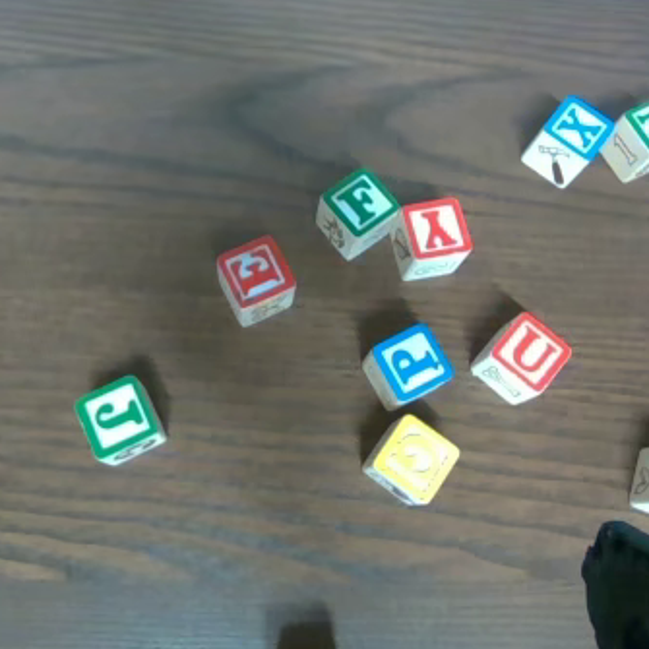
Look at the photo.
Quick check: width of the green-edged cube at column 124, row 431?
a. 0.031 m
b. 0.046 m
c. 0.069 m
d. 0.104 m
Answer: a.
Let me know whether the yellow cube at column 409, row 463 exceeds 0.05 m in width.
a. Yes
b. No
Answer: b.
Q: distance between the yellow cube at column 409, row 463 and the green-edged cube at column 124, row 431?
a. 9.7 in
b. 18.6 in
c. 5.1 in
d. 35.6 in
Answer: c.
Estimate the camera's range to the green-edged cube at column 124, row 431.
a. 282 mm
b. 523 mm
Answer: a.
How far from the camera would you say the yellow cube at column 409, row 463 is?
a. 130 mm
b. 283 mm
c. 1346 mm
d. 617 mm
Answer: b.
